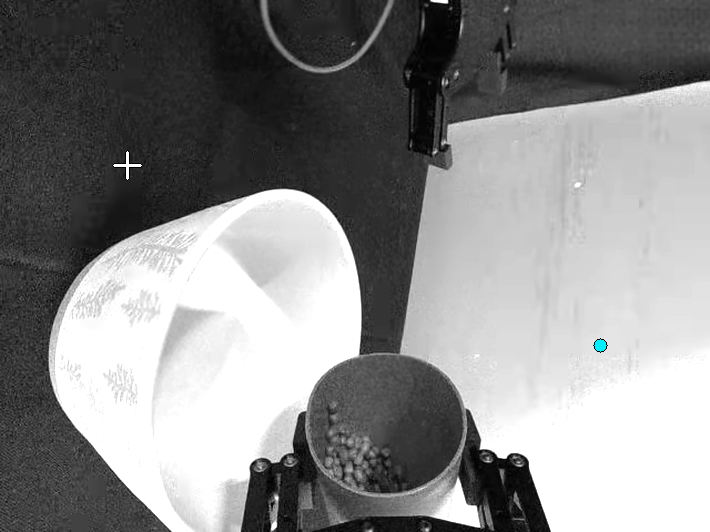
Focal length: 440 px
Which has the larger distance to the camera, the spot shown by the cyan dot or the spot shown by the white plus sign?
spot shown by the cyan dot
